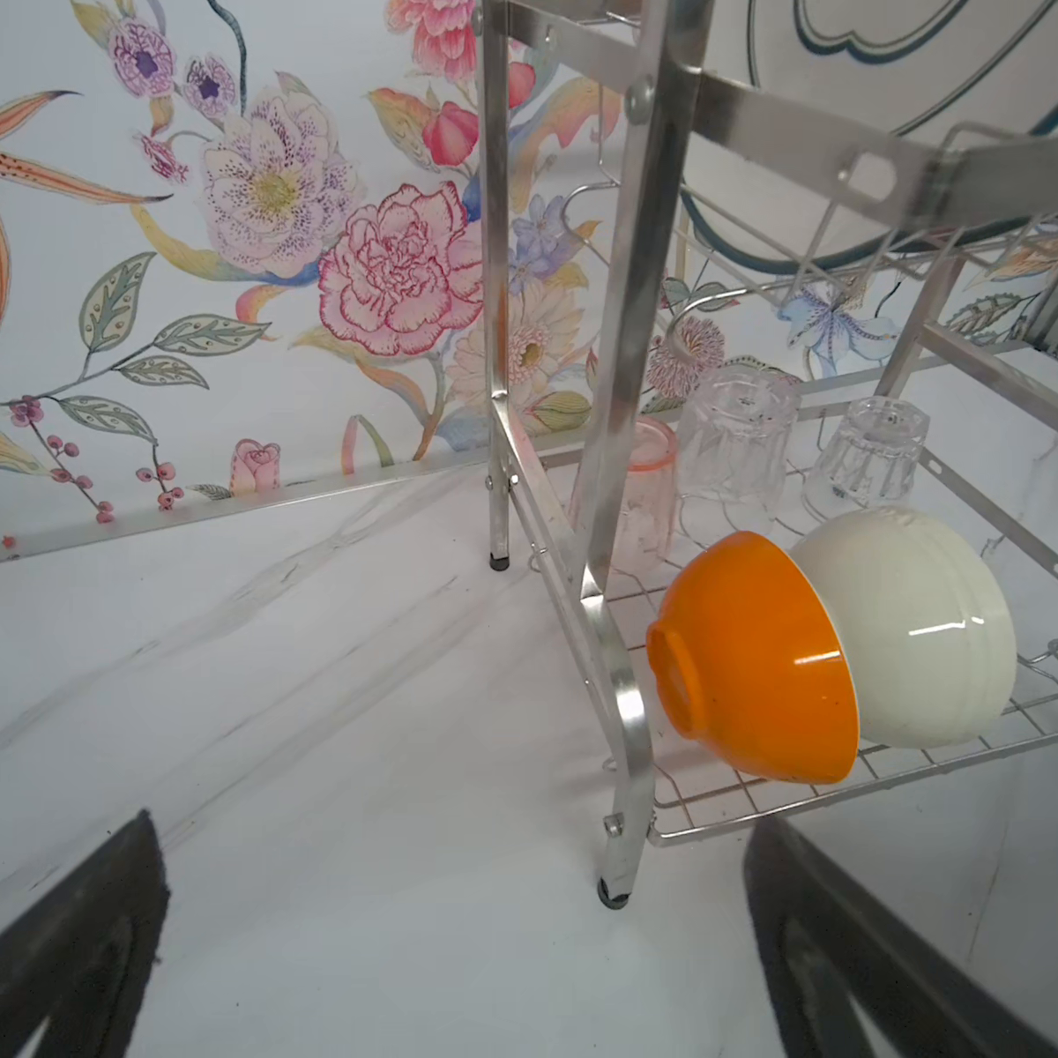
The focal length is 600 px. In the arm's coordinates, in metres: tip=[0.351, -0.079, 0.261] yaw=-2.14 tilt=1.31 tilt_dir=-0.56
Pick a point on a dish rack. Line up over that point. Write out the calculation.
Dish rack: at (984, 196)
Spot straight below the gripper: below the image
Gap right in the image ≈ 0.092 m
Gap up in the image ≈ 0.068 m
Image right, in the arm's axes = (cos(yaw), sin(yaw)) = (cos(-2.14), sin(-2.14)) = (-0.539, -0.842)
Image up, in the arm's axes = (-sin(yaw), cos(yaw)) = (0.842, -0.539)
Move = gap right × image right + gap up × image up = 0.092 × (-0.539, -0.842) + 0.068 × (0.842, -0.539) = (0.008, -0.114) m
Target = tip + move = (0.351, -0.079) + (0.008, -0.114) = (0.359, -0.193) m
Distance to move = √(0.008² + (-0.114)²) = 0.114 m
Lined up before moving (within 0.02 m)? 0.114 ≥ 0.02, so no
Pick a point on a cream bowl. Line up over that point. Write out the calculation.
Cream bowl: at (907, 589)
Spot straight below the gripper: below the image
Gap right in the image ≈ 0.203 m
Gap up in the image ≈ 0.139 m
Image right, in the arm's axes = (cos(yaw), sin(yaw)) = (cos(-2.14), sin(-2.14)) = (-0.539, -0.842)
Image up, in the arm's axes = (-sin(yaw), cos(yaw)) = (0.842, -0.539)
Move = gap right × image right + gap up × image up = 0.203 × (-0.539, -0.842) + 0.139 × (0.842, -0.539) = (0.008, -0.246) m
Target = tip + move = (0.351, -0.079) + (0.008, -0.246) = (0.359, -0.325) m
Distance to move = √(0.008² + (-0.246)²) = 0.246 m
Lined up before moving (within 0.02 m)? 0.246 ≥ 0.02, so no
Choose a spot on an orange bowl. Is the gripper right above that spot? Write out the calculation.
Orange bowl: at (742, 644)
Spot straight below the gripper: below the image
Gap right in the image ≈ 0.125 m
Gap up in the image ≈ 0.123 m
Image right, in the arm's axes = (cos(yaw), sin(yaw)) = (cos(-2.14), sin(-2.14)) = (-0.539, -0.842)
Image up, in the arm's axes = (-sin(yaw), cos(yaw)) = (0.842, -0.539)
Move = gap right × image right + gap up × image up = 0.125 × (-0.539, -0.842) + 0.123 × (0.842, -0.539) = (0.036, -0.172) m
Target = tip + move = (0.351, -0.079) + (0.036, -0.172) = (0.387, -0.251) m
Distance to move = √(0.036² + (-0.172)²) = 0.176 m
Lined up (within 0.02 m)? 0.176 ≥ 0.02, so no
